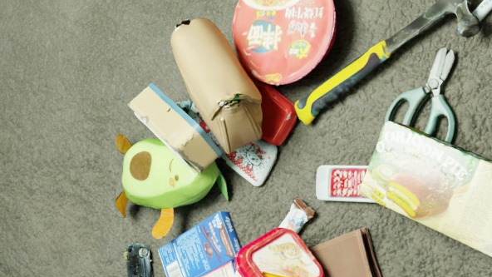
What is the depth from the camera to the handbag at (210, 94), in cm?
117.8
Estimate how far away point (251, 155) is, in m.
1.248
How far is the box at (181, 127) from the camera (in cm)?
122.5
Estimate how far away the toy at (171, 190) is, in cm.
131.1
